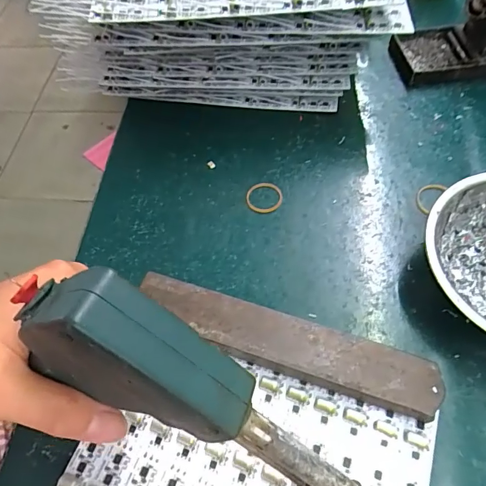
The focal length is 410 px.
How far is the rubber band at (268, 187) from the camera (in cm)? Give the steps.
Edges: (245, 198), (283, 198)
Physical size ≈ 3.1 cm
Apparent size = 283 - 245 = 38 px
Distance = focal length · physical size / apparent size = 410 · 3.1 / 38 = 33.4 cm
